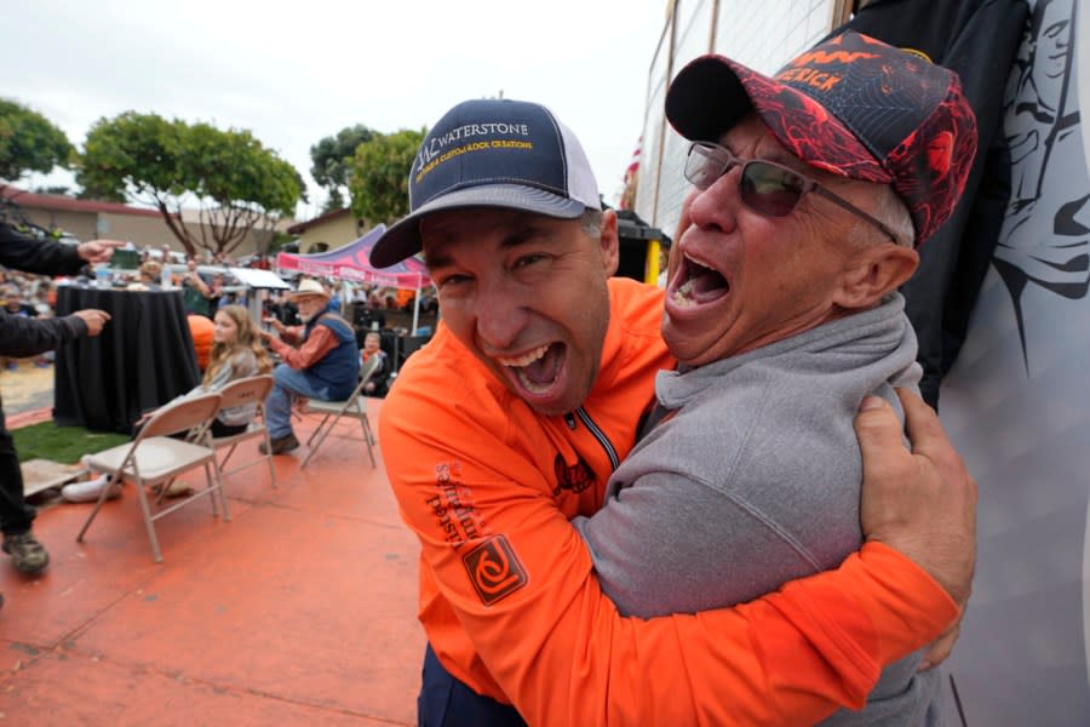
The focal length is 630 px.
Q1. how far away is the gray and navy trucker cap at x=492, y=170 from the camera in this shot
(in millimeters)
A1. The depth is 596 millimeters.

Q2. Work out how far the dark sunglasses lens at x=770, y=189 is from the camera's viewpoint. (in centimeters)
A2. 52.9 centimeters, roughly.

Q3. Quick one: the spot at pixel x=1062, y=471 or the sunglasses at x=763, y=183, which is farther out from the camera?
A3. The spot at pixel x=1062, y=471 is the more distant one.

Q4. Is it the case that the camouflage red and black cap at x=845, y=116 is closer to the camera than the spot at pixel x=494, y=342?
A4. yep

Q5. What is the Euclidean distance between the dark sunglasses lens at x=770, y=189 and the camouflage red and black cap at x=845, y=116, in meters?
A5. 0.077 meters or so.

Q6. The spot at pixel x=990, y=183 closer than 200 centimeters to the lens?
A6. yep

